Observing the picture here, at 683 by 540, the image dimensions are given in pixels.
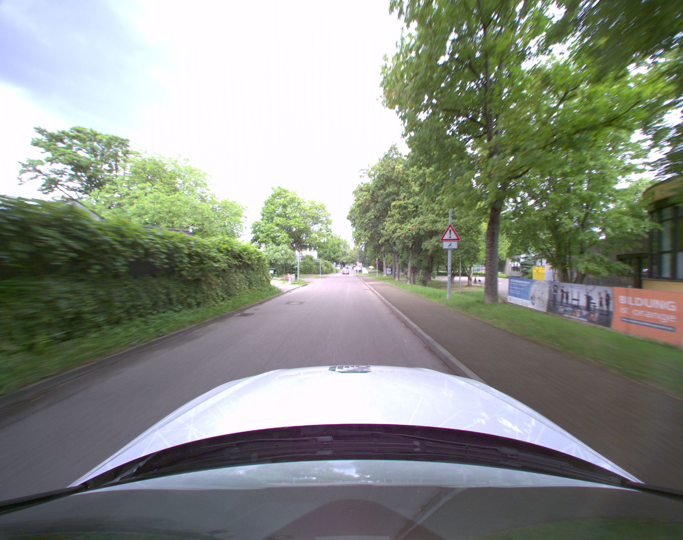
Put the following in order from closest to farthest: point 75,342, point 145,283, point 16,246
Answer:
point 16,246 → point 75,342 → point 145,283

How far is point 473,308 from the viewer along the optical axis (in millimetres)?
8043

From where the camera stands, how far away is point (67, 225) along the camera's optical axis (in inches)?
180

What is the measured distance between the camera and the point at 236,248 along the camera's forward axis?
34.3ft

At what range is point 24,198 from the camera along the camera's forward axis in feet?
12.8

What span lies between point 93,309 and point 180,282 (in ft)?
8.46

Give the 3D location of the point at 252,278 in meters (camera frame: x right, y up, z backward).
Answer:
(-4.66, -0.48, -12.63)

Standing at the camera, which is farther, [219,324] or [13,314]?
[219,324]

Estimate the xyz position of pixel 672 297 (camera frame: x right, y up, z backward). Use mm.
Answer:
(11225, -979, -8797)

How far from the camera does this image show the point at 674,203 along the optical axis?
4.87 meters

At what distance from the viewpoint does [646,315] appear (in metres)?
9.58

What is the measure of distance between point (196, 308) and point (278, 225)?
33.6 meters

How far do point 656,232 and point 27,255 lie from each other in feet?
71.0

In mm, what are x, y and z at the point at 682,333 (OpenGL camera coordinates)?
(11205, -2152, -8512)

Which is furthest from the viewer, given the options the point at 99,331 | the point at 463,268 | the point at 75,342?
the point at 463,268

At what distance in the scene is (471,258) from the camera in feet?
54.8

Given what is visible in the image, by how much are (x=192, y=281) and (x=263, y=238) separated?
29.0 metres

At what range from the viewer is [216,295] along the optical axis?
29.6 feet

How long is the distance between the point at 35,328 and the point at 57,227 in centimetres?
171

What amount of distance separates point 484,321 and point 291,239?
40184mm

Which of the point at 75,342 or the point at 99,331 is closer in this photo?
the point at 75,342

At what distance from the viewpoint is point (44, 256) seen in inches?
170

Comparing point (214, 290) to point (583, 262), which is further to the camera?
point (583, 262)
